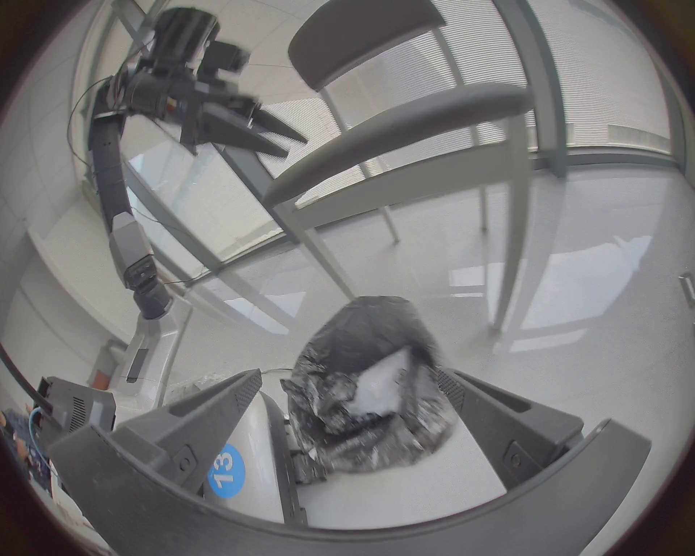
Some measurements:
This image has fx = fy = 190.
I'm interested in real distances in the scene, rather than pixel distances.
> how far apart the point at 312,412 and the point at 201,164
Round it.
Around 157cm
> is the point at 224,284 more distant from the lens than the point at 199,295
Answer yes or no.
No
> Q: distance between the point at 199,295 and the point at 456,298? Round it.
Around 244cm
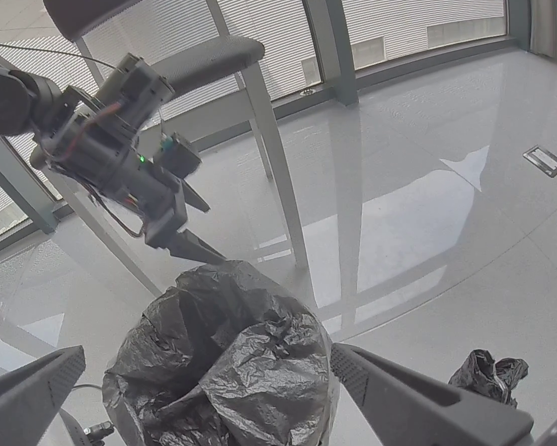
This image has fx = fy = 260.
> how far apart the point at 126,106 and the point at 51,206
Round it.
Around 121cm
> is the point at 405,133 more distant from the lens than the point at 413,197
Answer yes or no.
Yes
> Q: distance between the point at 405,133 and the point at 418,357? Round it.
Around 70cm
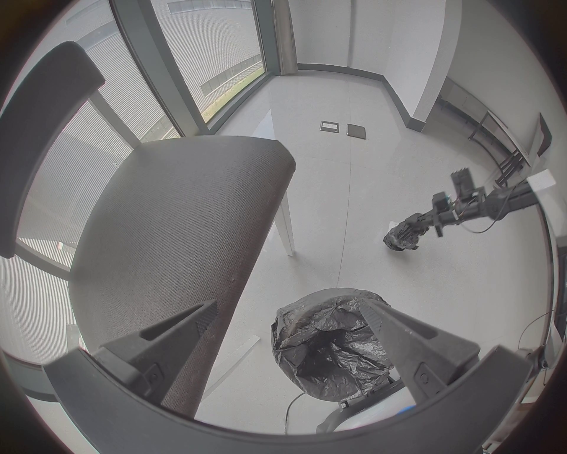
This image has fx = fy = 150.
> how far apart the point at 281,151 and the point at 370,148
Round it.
Around 85cm
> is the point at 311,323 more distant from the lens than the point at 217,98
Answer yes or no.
No
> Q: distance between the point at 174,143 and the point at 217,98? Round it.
Around 114cm
